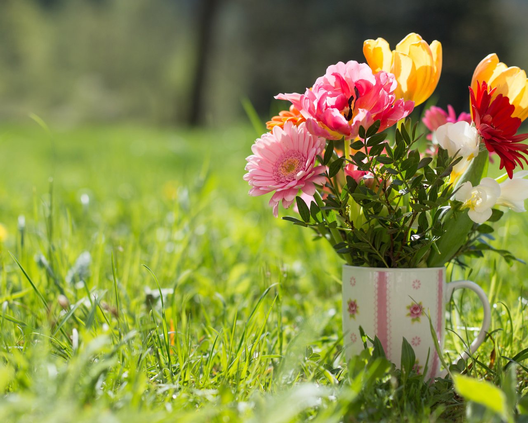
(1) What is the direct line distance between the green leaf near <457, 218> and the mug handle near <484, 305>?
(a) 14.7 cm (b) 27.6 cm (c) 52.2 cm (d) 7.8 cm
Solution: d
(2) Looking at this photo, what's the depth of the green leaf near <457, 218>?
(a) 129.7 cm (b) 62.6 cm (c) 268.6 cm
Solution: b
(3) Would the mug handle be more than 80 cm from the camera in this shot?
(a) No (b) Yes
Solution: a
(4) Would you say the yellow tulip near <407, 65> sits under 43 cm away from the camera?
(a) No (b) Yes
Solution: a
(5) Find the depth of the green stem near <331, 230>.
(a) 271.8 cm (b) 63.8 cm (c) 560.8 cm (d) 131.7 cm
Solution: b
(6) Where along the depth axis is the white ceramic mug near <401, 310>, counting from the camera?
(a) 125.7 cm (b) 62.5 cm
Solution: b
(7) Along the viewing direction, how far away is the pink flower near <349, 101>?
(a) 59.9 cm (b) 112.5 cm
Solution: a
